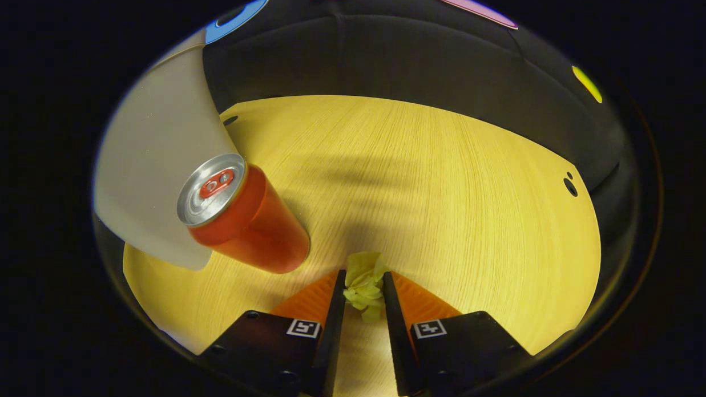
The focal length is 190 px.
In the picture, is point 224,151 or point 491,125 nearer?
point 224,151

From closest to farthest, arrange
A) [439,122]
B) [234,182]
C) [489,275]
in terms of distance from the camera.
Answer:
1. [234,182]
2. [489,275]
3. [439,122]

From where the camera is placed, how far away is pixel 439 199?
0.204 metres

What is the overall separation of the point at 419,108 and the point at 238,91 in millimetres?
530

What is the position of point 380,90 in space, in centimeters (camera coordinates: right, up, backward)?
(5.9, 27.2, -33.8)

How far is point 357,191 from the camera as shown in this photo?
21.7 centimetres

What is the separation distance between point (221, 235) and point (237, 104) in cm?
63.1

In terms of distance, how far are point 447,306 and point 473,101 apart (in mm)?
406

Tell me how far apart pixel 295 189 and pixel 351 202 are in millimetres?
74

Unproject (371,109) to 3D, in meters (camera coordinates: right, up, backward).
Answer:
(0.036, 0.204, -0.330)

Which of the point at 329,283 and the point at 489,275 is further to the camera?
the point at 489,275

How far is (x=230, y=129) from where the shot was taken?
0.349 metres

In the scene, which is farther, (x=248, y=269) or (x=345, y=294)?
(x=248, y=269)

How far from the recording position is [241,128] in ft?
1.124

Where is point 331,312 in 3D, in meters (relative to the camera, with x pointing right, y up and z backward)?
(-0.013, -0.072, -0.083)

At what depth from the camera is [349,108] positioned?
0.341m

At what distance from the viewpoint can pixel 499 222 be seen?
17.8cm

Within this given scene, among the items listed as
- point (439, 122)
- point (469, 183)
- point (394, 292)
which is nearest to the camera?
point (394, 292)

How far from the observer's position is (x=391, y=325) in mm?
70

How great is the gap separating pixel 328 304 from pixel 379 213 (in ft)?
0.419

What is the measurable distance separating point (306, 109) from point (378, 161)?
0.239 m

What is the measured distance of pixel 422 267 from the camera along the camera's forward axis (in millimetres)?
160

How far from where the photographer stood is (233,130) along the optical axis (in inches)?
13.52
